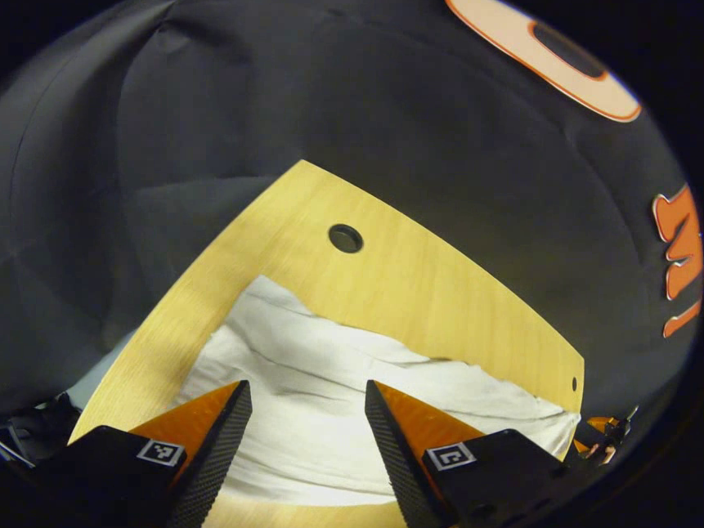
Depth to the surface at (411,236), please. Give it in cm.
=> 49.7 centimeters
Which one's further back, the surface at (252,284) or the surface at (277,405)?
=> the surface at (252,284)
Distance, the surface at (406,100) to the white trousers at pixel (319,393)? Give it in cm.
=> 43.7 centimeters
